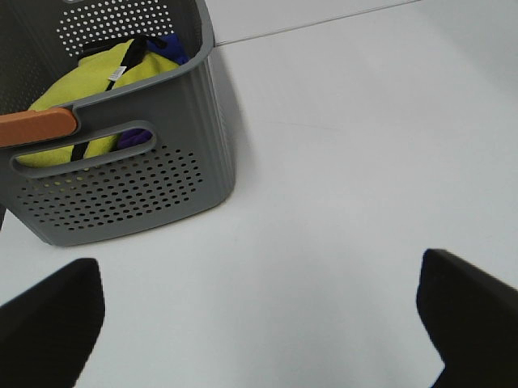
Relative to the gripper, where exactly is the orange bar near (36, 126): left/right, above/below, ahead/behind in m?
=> The arm brings its fingertips to the orange bar near (36, 126) by translating the gripper 0.148 meters to the left, 0.007 meters up and 0.170 meters forward.
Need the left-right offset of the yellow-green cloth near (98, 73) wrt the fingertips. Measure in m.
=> To be in line with the yellow-green cloth near (98, 73), the fingertips should slide 0.172 meters to the left.
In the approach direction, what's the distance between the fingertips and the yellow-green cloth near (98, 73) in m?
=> Ignoring sideways offset, the yellow-green cloth near (98, 73) is ahead of the fingertips along the tool axis by 0.360 meters.
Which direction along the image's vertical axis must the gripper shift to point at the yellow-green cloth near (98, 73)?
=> For pointing at the yellow-green cloth near (98, 73), the required shift in the wrist image is up.
